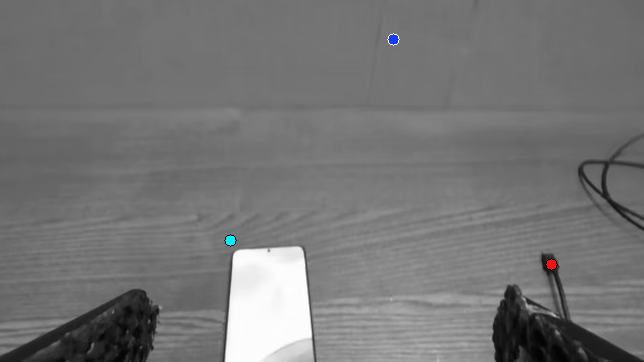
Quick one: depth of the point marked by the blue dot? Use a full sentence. The image puts the point marked by the blue dot at a depth of 0.569 m.
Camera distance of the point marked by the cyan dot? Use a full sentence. Measured from the camera, the point marked by the cyan dot is 0.392 m away.
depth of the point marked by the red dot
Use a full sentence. The image puts the point marked by the red dot at a depth of 0.376 m.
